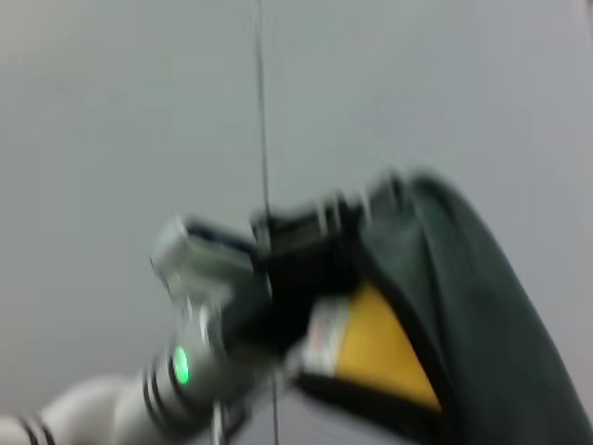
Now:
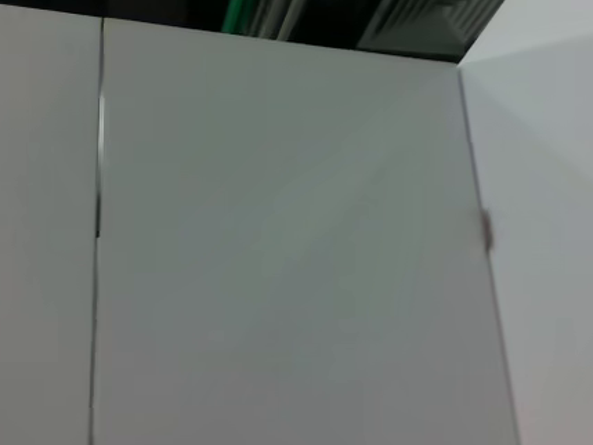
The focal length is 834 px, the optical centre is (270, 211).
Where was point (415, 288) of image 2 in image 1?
[528, 39]
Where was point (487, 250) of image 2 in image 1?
[590, 7]
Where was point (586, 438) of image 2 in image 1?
out of view
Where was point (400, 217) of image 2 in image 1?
out of view
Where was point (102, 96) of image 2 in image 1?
out of view
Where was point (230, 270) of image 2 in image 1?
[370, 19]
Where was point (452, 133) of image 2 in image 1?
out of view
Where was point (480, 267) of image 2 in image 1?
[585, 24]
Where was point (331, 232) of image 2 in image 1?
out of view
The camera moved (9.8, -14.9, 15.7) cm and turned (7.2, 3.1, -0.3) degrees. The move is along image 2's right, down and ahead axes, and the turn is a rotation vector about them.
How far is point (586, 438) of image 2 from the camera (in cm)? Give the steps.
Match in image 1: out of view, so can't triangulate
Depth ≈ 70.5 cm
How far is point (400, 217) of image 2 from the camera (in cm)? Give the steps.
Match in image 1: out of view, so can't triangulate
Depth ≈ 86.7 cm
